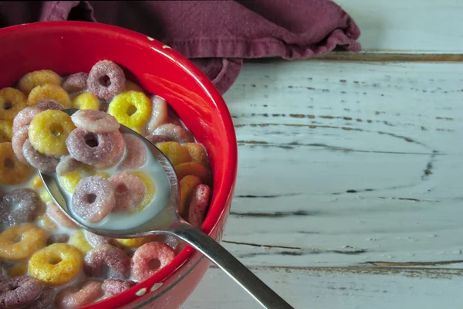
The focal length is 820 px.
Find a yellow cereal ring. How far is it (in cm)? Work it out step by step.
Position in the image: (55, 264)
Edge pixels: (28, 269), (82, 258)
Span in the image = √((82 − 28)² + (269 − 258)²) = 55 px
Physical span ≈ 1.5 cm
Depth = focal length × physical span ÷ span in the image = 820 × 1.5 ÷ 55 = 22.4 cm
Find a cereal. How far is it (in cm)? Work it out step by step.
Position in the image: (96, 147)
Edge pixels: (65, 143), (123, 151)
Span in the image = √((123 − 65)² + (151 − 143)²) = 59 px
Physical span ≈ 1.7 cm
Depth = focal length × physical span ÷ span in the image = 820 × 1.7 ÷ 59 = 23.6 cm
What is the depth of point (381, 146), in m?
0.30
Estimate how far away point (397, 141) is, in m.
0.30
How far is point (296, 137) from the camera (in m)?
0.30
